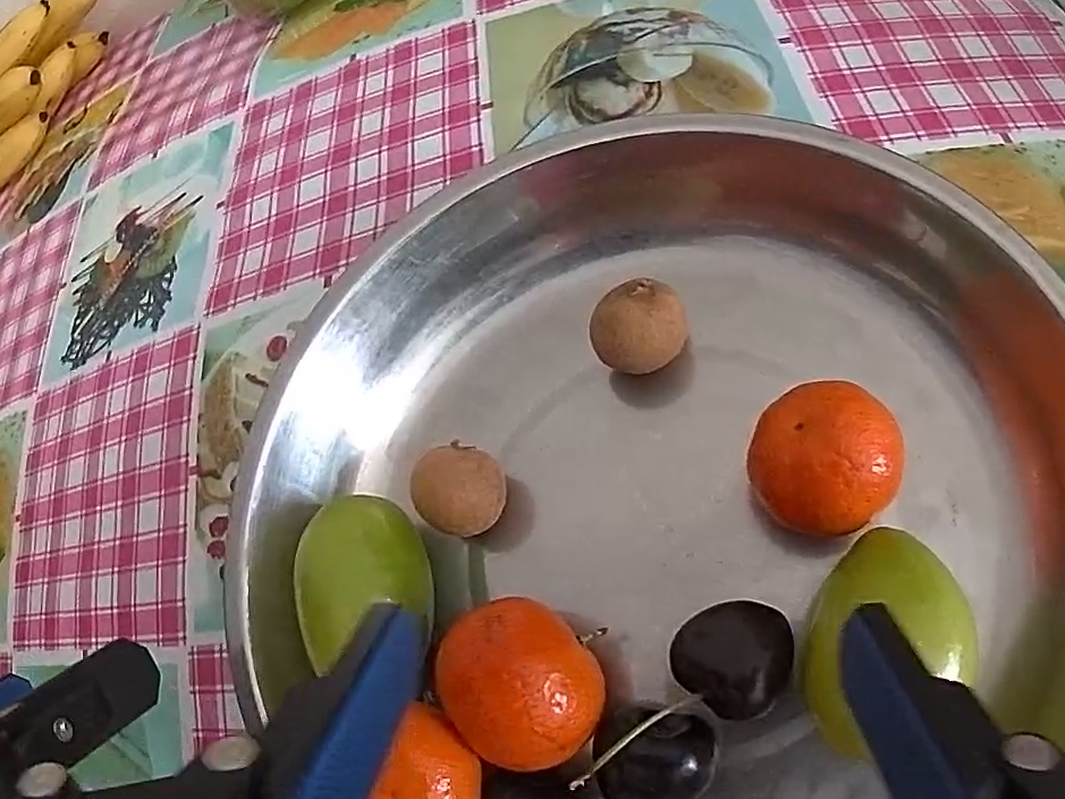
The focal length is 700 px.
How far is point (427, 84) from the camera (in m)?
0.257
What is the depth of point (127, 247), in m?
0.266
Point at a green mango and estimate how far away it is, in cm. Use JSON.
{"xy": [355, 575], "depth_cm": 15.5}
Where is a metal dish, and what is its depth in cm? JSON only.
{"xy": [1057, 331], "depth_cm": 14.8}
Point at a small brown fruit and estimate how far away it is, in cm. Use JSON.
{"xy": [456, 490], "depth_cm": 17.0}
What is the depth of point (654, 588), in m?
0.175
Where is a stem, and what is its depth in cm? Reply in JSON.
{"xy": [635, 741], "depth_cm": 14.1}
